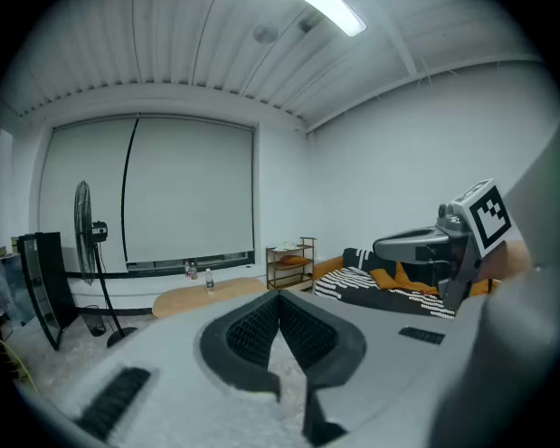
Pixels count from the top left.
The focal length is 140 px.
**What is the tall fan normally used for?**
Moving air to cool people

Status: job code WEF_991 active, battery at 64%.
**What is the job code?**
The job code is WEF_991.

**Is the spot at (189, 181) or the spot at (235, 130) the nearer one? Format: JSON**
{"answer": "spot at (189, 181)"}

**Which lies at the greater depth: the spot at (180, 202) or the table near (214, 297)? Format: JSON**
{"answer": "spot at (180, 202)"}

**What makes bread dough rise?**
Gas produced by yeast

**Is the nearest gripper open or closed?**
Closed, with its tips together

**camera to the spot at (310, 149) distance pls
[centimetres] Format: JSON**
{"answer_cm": 231}

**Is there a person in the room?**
No, nobody can be seen in the room.

